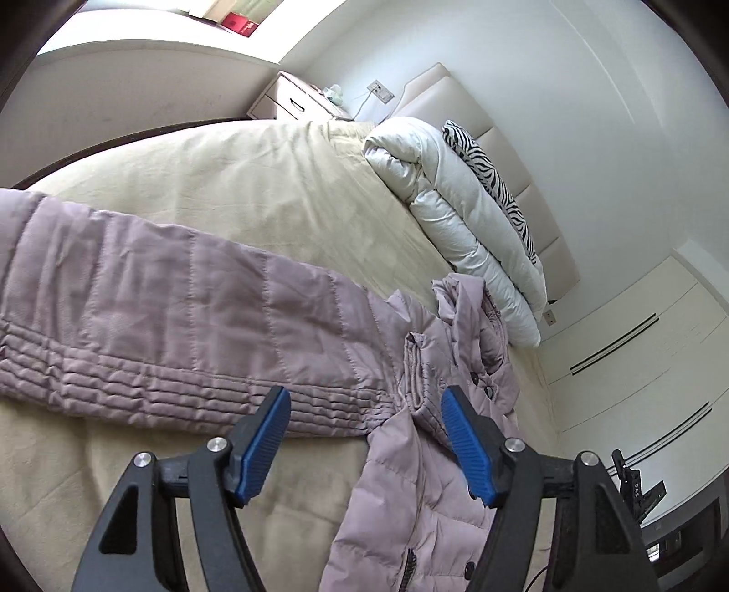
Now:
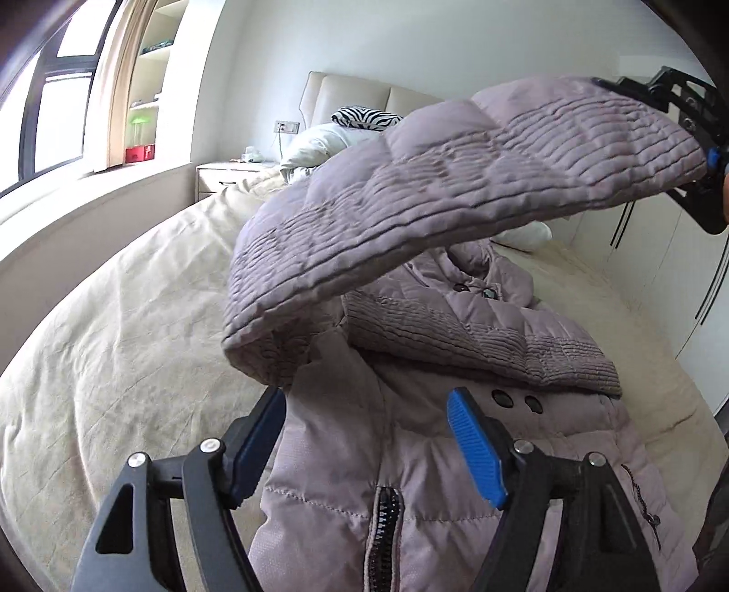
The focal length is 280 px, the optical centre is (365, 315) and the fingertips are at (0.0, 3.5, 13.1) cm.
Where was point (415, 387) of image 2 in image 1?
[437, 469]
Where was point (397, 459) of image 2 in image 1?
[420, 529]
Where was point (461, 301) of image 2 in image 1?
[478, 397]
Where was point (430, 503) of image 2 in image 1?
[432, 565]
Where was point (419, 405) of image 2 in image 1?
[436, 485]
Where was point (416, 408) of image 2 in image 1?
[434, 487]
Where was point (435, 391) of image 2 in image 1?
[445, 475]
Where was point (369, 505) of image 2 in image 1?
[401, 562]
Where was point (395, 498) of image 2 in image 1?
[414, 558]
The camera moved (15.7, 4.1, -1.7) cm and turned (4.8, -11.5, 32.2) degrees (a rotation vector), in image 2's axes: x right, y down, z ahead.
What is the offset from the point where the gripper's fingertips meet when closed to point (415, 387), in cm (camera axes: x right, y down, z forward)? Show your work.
Same point in image 1: (437, 469)
Lens distortion: too large to triangulate
Depth by eye ≈ 23.5 cm
Right of the camera ≈ 4.4 cm
Down from the camera ≈ 6.3 cm
Offset = (right, down, depth) - fingertips = (4.4, 6.3, 23.5) - (0.0, 3.5, 13.1) = (4.4, 2.8, 10.4) cm
Between the fingers? no
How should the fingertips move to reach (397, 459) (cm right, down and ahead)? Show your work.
Same point in image 1: (420, 529)
Lens distortion: too large to triangulate
Depth by eye ≈ 17.0 cm
Right of the camera ≈ 2.2 cm
Down from the camera ≈ 9.7 cm
Offset = (right, down, depth) - fingertips = (2.2, 9.7, 17.0) - (0.0, 3.5, 13.1) = (2.2, 6.2, 3.9) cm
Between the fingers? no
